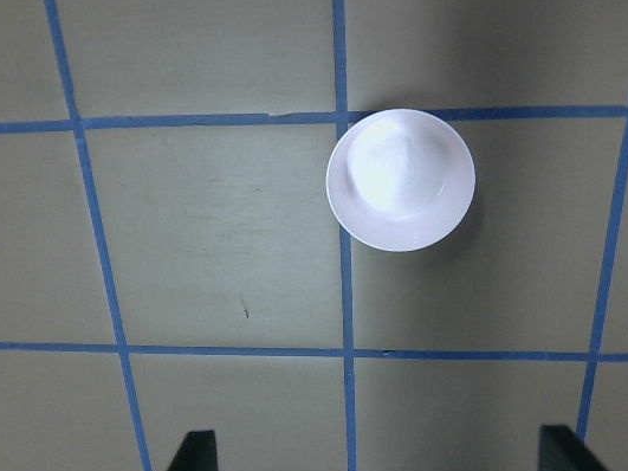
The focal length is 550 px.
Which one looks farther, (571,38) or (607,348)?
(607,348)

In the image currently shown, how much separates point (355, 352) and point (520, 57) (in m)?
0.31

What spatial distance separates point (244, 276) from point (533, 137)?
294 mm

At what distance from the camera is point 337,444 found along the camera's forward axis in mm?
601

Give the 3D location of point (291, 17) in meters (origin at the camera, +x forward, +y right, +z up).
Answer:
(0.450, -0.018, 0.178)

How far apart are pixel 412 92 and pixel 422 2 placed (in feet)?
0.23

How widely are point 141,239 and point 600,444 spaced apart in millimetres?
515

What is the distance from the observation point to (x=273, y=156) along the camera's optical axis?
0.49 m

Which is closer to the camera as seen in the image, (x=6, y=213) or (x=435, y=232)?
(x=435, y=232)

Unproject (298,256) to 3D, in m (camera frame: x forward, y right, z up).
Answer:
(0.526, -0.015, -0.020)

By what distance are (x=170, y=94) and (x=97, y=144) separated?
8.7 centimetres

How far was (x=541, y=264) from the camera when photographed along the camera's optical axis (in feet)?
1.64

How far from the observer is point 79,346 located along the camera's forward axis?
23.41 inches

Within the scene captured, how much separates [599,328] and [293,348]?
0.30 metres

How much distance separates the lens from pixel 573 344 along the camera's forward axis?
1.719 feet

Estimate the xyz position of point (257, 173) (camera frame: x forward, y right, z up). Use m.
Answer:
(0.501, -0.051, 0.056)

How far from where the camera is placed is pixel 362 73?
1.505ft

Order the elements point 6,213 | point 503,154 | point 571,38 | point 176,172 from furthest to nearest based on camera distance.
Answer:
point 6,213 > point 176,172 > point 503,154 > point 571,38

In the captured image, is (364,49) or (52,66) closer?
(364,49)

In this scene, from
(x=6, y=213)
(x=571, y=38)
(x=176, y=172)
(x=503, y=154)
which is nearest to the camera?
(x=571, y=38)

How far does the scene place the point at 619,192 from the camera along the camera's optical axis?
467mm

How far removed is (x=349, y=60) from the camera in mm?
457

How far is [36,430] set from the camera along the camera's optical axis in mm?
644
